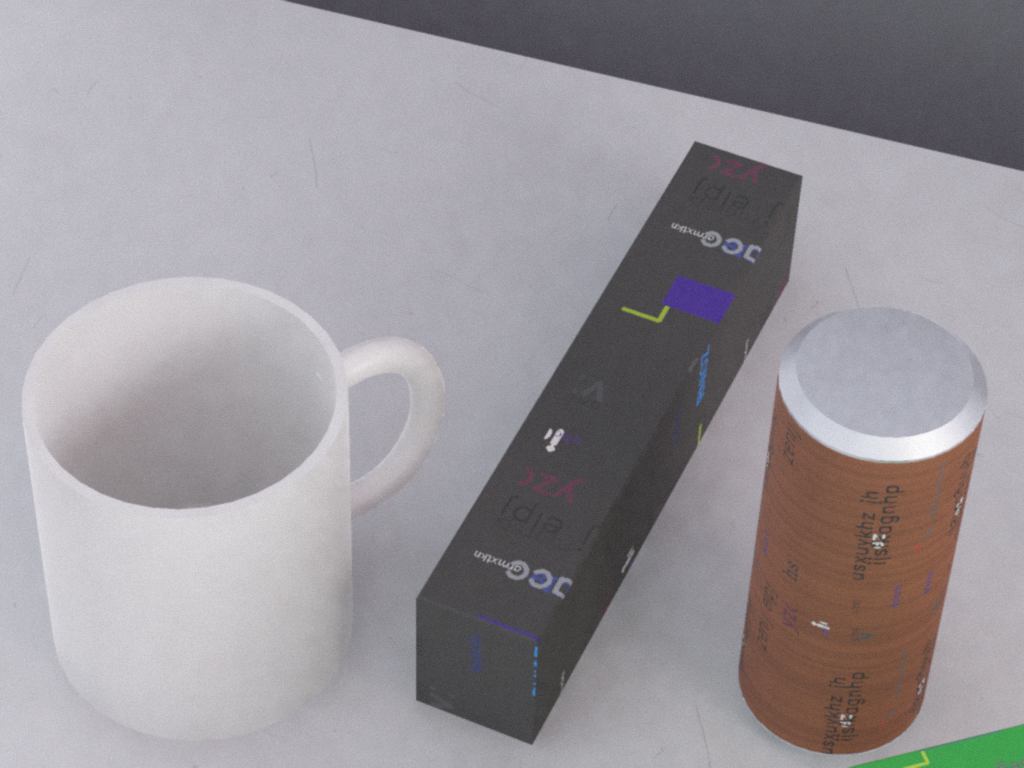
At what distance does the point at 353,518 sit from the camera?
0.875 metres

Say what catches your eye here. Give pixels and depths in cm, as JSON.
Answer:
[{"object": "can", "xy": [858, 526], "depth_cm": 77.0}]

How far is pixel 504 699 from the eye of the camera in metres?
0.838

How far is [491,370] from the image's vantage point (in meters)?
0.944

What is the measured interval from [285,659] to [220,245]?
0.191 m

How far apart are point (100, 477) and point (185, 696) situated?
76mm

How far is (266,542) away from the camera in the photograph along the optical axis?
792 mm

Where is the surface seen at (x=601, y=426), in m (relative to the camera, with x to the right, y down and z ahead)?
(0.026, 0.012, 0.865)

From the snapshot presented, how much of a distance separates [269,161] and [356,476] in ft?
0.462

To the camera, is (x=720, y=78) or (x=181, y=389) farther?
(x=720, y=78)

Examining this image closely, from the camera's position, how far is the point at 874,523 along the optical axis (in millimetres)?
768

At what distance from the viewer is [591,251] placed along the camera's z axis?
0.980 meters

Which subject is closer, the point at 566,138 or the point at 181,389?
the point at 181,389

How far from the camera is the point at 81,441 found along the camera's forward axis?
2.795 feet

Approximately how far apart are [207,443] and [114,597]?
8.6 centimetres

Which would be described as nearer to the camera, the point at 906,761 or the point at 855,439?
the point at 906,761

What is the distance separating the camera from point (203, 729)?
2.765 feet

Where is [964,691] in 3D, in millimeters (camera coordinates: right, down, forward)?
(129, 88, 865)
